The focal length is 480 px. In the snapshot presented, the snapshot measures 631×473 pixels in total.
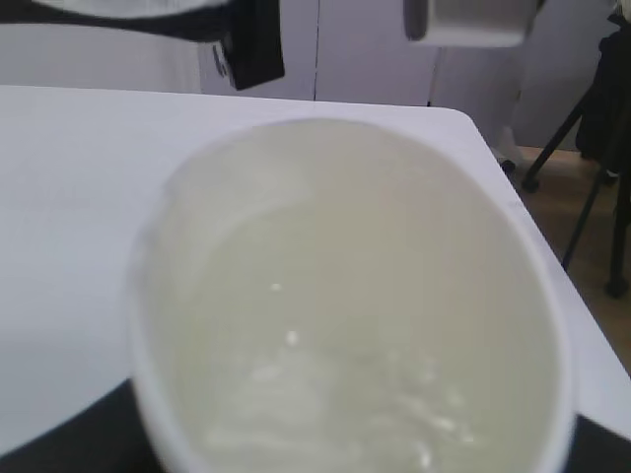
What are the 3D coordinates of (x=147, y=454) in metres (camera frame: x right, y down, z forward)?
(-0.023, 0.031, 0.066)

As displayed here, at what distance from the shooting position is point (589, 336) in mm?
289

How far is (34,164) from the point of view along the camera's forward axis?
16.68 inches

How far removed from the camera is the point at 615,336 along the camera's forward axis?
1.423 m

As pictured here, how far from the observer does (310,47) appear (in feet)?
5.649

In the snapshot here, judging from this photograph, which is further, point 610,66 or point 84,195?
point 610,66

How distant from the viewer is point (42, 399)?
23.8cm

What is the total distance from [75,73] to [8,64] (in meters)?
0.191

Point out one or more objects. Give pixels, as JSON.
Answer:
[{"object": "water", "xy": [335, 395]}, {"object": "paper cup", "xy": [355, 297]}]

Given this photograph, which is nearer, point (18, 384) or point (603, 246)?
point (18, 384)

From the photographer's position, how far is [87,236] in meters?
0.345

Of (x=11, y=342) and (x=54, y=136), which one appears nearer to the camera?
(x=11, y=342)

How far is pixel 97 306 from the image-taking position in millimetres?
291

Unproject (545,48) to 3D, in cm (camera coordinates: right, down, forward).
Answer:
(91.9, -68.7, 195.6)

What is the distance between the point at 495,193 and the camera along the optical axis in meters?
0.425

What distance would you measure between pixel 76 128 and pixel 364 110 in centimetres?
30.5

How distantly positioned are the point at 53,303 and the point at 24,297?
0.019 meters

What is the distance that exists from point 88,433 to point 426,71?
1939 millimetres
